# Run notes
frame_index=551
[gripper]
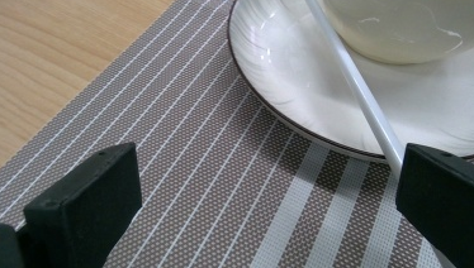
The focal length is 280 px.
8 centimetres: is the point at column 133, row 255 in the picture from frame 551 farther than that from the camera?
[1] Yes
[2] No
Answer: 1
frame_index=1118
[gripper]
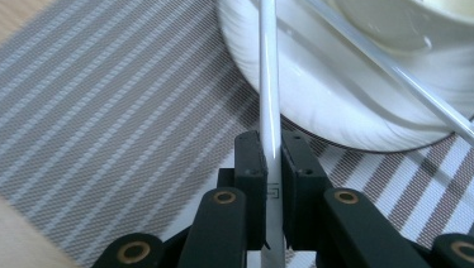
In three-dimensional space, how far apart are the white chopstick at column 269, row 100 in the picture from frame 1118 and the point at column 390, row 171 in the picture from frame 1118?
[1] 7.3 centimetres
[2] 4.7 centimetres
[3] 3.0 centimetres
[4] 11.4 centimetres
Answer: 4
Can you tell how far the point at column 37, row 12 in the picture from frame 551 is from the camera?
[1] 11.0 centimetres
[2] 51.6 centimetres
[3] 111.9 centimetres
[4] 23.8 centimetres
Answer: 4
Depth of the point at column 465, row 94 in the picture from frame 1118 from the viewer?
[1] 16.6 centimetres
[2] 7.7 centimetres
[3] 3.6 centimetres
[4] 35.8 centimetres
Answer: 1
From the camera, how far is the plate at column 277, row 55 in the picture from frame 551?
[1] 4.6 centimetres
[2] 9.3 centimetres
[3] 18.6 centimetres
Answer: 3
